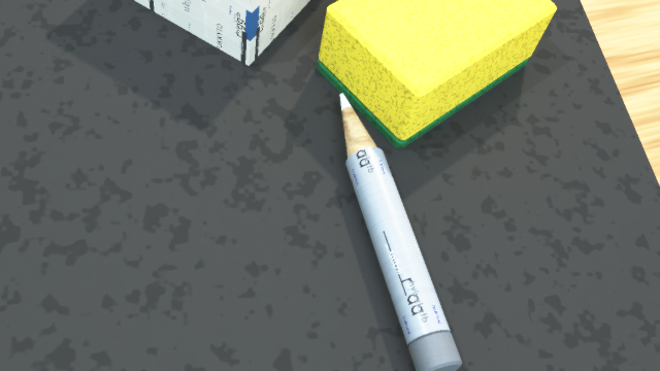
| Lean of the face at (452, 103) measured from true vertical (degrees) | 1 |
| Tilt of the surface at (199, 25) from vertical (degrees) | 0 |
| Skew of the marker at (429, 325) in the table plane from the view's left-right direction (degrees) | 74 |
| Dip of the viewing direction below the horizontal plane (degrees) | 58 |
